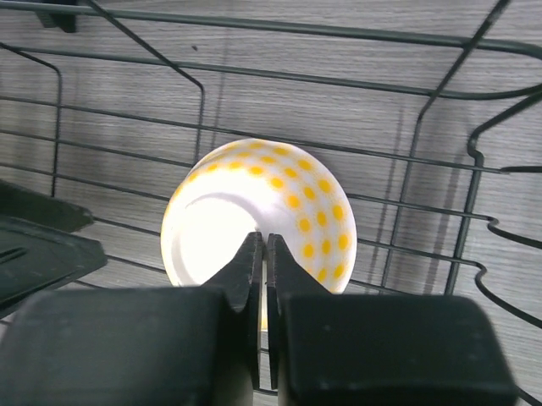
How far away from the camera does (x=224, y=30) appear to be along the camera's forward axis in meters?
0.23

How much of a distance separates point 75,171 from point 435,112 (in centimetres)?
27.4

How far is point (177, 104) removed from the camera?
9.65 inches

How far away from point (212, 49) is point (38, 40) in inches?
6.21

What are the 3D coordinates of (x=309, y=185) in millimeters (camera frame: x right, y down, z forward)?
(18, -8, 165)

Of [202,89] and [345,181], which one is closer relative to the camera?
[345,181]

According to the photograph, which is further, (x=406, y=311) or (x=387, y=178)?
(x=387, y=178)

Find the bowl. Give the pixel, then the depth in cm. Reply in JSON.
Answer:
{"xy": [292, 194], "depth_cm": 15.5}

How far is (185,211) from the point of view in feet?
0.50

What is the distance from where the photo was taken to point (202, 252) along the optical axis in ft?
0.50

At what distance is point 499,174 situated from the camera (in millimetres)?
196

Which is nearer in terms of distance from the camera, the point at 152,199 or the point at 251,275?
the point at 251,275

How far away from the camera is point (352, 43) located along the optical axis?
0.693ft

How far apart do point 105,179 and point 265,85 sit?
149mm

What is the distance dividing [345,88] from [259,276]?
161 millimetres

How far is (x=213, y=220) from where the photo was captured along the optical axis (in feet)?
0.49

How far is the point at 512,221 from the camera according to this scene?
0.20 m

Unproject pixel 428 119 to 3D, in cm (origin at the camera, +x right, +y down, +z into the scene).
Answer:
(9.6, -5.1, 20.4)
